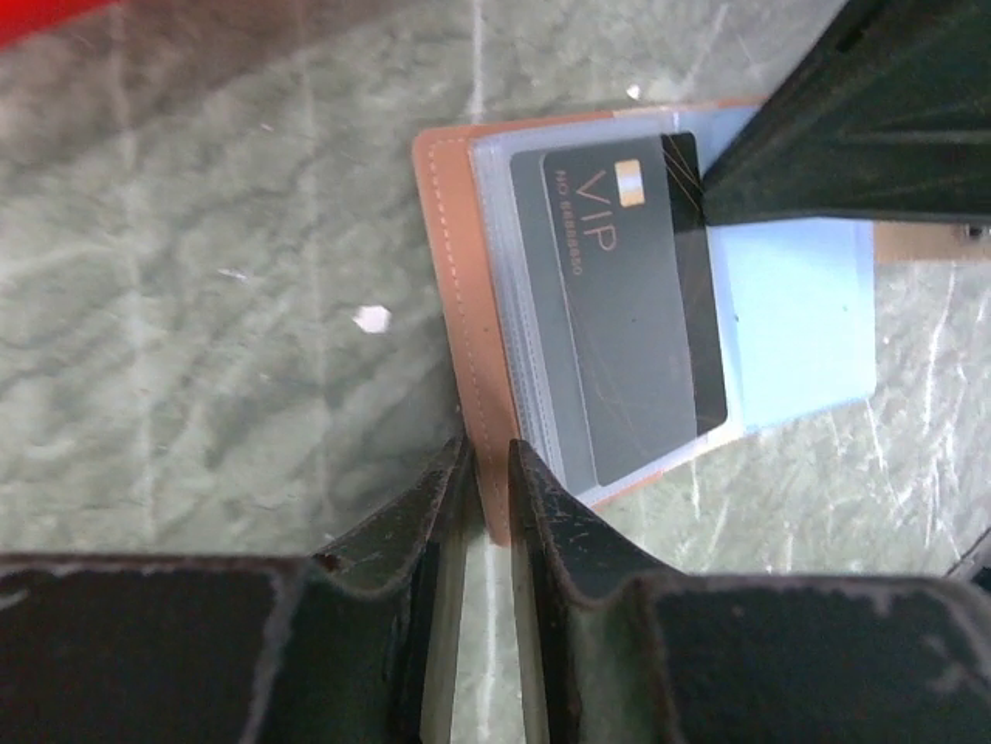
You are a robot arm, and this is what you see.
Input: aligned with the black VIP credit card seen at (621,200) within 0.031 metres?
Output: No
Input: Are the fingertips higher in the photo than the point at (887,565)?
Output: Yes
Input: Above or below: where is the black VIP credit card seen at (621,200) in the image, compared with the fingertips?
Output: Above
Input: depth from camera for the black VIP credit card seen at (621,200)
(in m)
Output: 0.158
